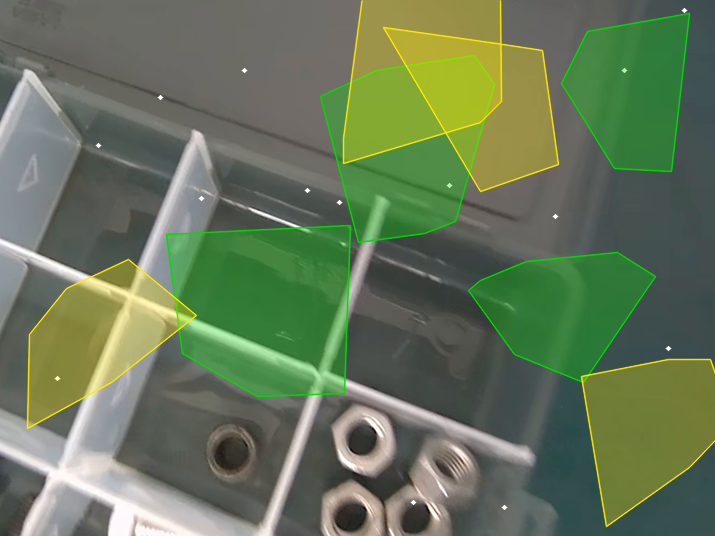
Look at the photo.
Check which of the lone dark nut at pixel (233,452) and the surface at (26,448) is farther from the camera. the lone dark nut at pixel (233,452)
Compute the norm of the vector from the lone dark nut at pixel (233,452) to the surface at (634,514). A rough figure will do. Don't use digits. seven inches
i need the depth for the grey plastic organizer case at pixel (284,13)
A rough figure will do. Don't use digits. eleven inches
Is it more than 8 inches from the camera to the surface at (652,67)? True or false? true
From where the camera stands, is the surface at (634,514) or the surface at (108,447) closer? the surface at (108,447)
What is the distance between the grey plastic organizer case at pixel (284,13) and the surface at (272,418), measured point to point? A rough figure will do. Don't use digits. seven inches
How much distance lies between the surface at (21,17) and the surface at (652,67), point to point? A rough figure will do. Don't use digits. twelve inches
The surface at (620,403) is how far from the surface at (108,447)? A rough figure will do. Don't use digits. eight inches
